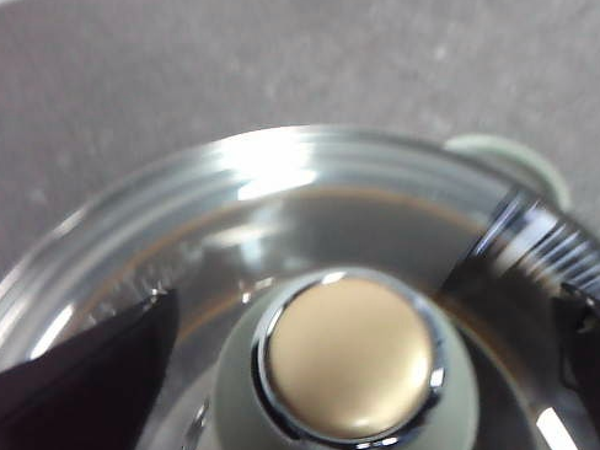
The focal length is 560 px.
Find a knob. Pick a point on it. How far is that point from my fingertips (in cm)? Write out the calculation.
Where the fingertips would meet: pixel (367, 304), depth ≈ 13.3 cm
Knob: pixel (349, 368), depth ≈ 13.4 cm
Ahead = object depth - fingertip depth = 13.4 - 13.3 = 0.1 cm
Right of the fingertips ≈ -0.4 cm
Down from the fingertips ≈ 1.6 cm
Total distance = √(ahead² + right² + down²) = √(0.1² + (-0.4)² + 1.6²) = 1.7 cm
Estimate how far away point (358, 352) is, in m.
0.137
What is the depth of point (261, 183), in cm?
23.4
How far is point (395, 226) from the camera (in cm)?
24.6
